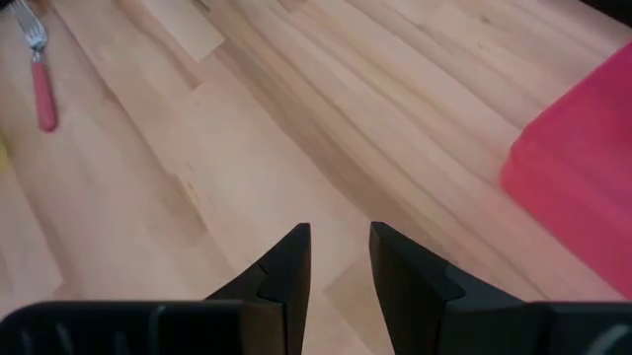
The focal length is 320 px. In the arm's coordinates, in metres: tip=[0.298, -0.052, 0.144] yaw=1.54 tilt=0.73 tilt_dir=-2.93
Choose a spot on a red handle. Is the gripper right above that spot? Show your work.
Red handle: pixel (46, 109)
Where the gripper would land: (369, 268)
Gap right in the picture ≈ -0.355 m
Gap up in the picture ≈ 0.178 m
Picture right, in the arm's axes = (cos(yaw), sin(yaw)) = (cos(1.54), sin(1.54)) = (0.031, 1.000)
Picture up, in the arm's axes = (-sin(yaw), cos(yaw)) = (-1.000, 0.031)
Move = gap right × picture right + gap up × picture up = -0.355 × (0.031, 1.000) + 0.178 × (-1.000, 0.031) = (-0.189, -0.349) m
Target = tip + move = (0.298, -0.052) + (-0.189, -0.349) = (0.109, -0.401) m
Distance to move = √((-0.189)² + (-0.349)²) = 0.397 m
Lined up (within 0.02 m)? 0.397 ≥ 0.02, so no
